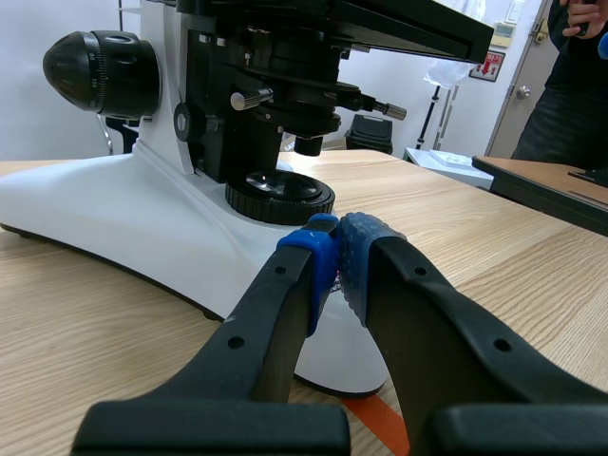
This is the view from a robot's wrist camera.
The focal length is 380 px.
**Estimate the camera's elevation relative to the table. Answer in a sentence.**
It's 15.7 centimetres up.

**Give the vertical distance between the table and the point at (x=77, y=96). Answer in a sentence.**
Its height is 11.1 centimetres.

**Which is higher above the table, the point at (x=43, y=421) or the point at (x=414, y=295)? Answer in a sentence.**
The point at (x=414, y=295) is higher.

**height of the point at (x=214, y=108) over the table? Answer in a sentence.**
Its height is 12.1 centimetres.

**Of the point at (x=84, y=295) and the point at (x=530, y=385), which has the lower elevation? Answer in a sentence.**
The point at (x=84, y=295) is lower.

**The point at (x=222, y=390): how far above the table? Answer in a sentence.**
Its height is 10.8 centimetres.

